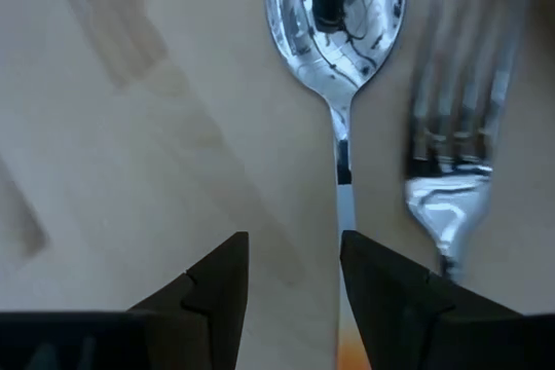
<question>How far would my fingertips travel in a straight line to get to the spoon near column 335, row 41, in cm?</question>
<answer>Distance is 6.6 cm.</answer>
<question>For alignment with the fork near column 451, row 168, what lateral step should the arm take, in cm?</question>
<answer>About 4.7 cm right.</answer>
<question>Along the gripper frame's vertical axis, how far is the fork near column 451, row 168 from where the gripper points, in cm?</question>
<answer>2.5 cm up in the tool frame.</answer>
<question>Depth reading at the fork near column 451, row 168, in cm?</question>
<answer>Depth: 10.2 cm.</answer>
